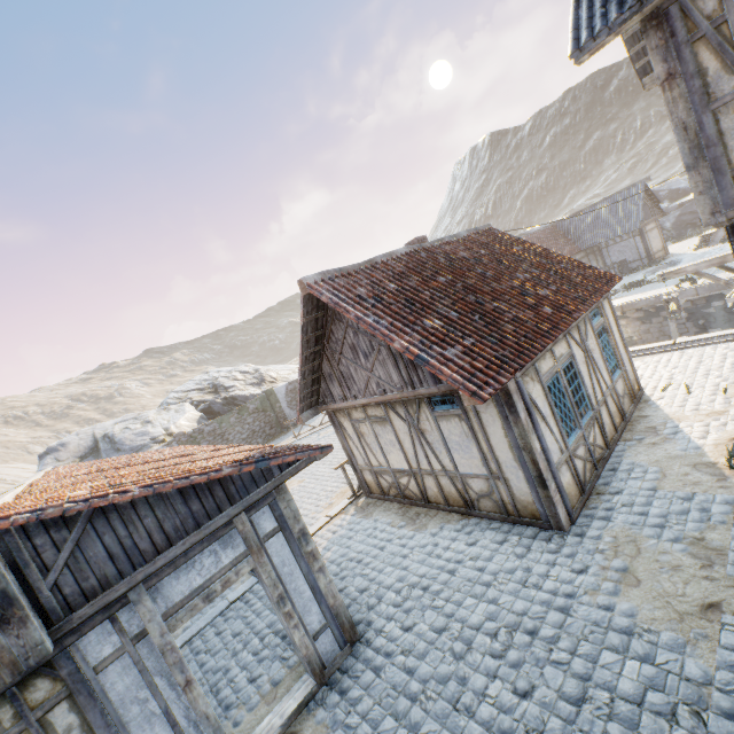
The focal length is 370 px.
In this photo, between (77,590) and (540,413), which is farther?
(540,413)

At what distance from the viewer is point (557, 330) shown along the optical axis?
7297 millimetres

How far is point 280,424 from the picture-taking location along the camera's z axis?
2628 cm

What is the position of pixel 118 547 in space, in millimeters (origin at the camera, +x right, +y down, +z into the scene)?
(-2952, 2148, 4363)

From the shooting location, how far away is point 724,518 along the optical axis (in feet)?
17.7

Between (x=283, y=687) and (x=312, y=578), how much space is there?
72.2 inches

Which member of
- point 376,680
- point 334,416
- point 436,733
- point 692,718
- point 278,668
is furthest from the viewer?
point 334,416

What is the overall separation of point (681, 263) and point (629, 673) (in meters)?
28.0

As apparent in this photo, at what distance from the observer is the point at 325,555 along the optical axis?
8898 millimetres

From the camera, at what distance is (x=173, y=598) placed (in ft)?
15.3

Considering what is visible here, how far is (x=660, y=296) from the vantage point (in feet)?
60.0

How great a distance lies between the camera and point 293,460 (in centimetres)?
583

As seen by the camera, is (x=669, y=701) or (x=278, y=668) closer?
(x=669, y=701)

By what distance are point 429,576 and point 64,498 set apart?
5.81 metres

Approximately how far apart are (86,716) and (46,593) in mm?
1423

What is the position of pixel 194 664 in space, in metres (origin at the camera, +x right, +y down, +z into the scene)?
(-3.38, 5.83, 7.20)

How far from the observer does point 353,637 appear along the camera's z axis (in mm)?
6043

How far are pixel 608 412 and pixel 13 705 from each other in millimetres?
10411

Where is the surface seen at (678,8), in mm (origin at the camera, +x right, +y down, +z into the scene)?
(3997, -4601, 4711)

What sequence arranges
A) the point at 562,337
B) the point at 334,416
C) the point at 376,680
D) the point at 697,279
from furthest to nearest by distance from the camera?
the point at 697,279 > the point at 334,416 > the point at 562,337 > the point at 376,680

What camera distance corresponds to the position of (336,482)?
13.0 meters

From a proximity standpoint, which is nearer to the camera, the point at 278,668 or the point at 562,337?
the point at 278,668

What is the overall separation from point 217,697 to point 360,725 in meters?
2.96
